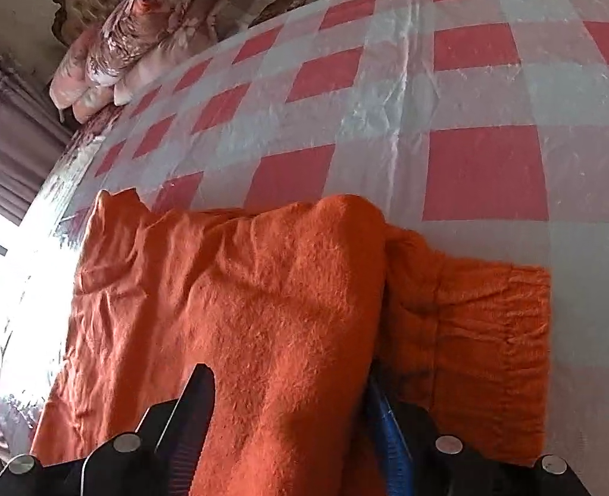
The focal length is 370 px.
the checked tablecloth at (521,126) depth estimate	14.9 cm
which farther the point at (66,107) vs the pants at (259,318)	the point at (66,107)
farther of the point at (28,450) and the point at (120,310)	the point at (28,450)
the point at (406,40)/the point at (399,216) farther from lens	the point at (406,40)
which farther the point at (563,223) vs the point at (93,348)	the point at (93,348)
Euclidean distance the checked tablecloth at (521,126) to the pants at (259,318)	15.0 cm
